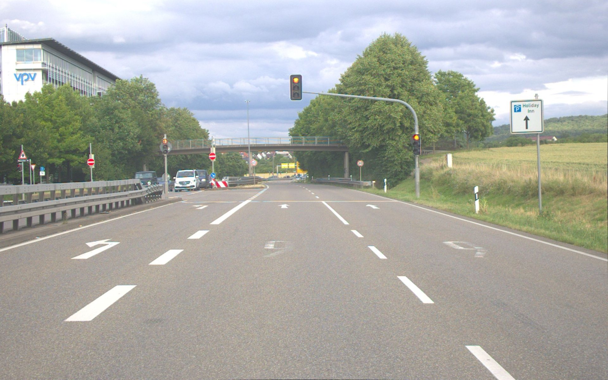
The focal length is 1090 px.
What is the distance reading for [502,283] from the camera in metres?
14.3

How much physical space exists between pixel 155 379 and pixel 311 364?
4.15 feet

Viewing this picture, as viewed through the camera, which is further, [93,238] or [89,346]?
[93,238]

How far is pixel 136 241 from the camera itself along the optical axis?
2232 cm

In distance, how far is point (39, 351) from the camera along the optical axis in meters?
8.98

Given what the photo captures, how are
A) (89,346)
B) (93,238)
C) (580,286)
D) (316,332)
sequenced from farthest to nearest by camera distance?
(93,238) → (580,286) → (316,332) → (89,346)

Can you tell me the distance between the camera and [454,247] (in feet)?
67.5

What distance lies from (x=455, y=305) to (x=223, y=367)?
14.4 feet

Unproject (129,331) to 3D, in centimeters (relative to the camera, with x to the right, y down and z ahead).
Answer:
(-160, 133, 1004)

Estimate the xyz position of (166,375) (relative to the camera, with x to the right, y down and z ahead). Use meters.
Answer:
(-1.00, 1.38, 7.97)

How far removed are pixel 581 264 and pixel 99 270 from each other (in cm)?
757

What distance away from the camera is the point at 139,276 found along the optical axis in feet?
49.6

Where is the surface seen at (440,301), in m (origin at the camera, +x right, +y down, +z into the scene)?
(1.56, 1.30, 12.27)

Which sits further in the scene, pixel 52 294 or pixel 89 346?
pixel 52 294

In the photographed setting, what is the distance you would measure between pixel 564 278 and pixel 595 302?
269cm

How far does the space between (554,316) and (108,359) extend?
16.2 ft

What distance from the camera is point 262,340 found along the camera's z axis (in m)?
9.50

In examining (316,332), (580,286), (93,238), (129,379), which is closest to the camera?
(129,379)

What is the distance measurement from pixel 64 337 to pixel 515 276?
24.6ft

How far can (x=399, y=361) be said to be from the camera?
8503mm

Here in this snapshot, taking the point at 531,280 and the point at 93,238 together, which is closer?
the point at 531,280

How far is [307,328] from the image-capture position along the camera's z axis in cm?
1023

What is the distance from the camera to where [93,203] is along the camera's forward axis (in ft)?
102
